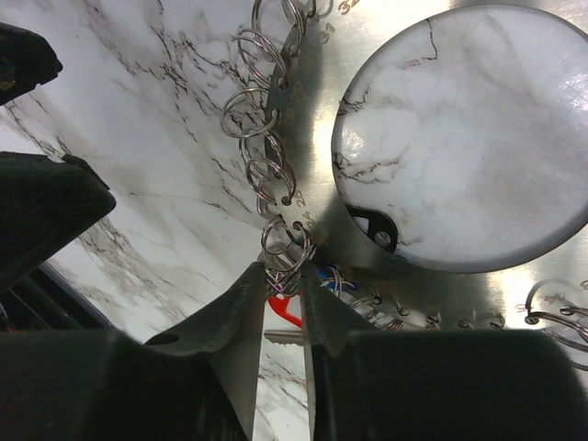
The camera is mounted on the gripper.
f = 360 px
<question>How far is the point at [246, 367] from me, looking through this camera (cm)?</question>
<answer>The camera is 10.3 centimeters from the point at [246, 367].</answer>
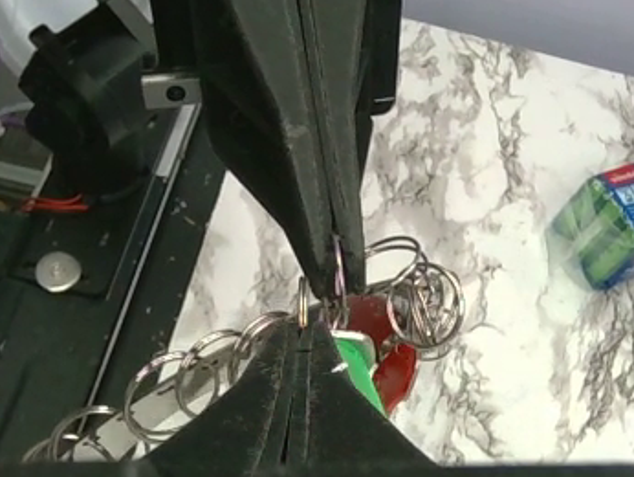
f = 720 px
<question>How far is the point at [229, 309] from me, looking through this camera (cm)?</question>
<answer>The camera is 49.9 centimeters from the point at [229, 309].</answer>
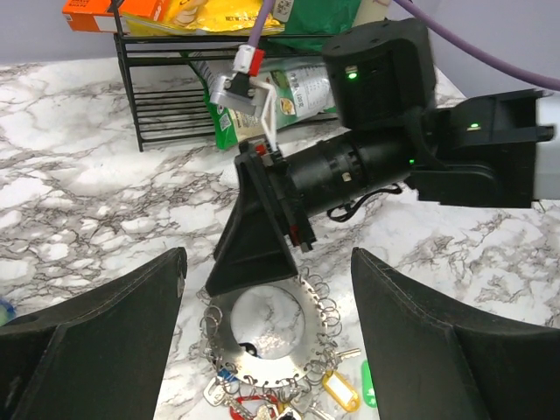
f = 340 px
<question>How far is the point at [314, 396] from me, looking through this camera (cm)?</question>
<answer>The camera is 36.1 centimeters from the point at [314, 396].</answer>
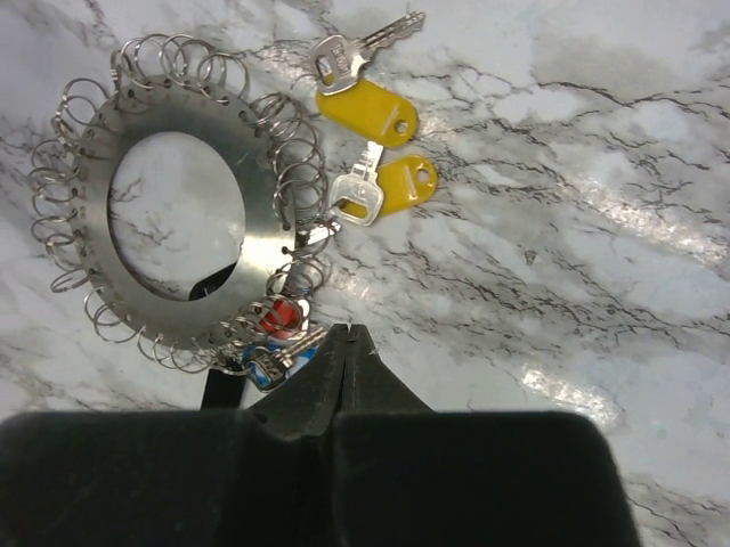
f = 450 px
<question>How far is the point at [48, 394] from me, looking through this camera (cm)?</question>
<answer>The camera is 28.4 centimeters from the point at [48, 394].</answer>
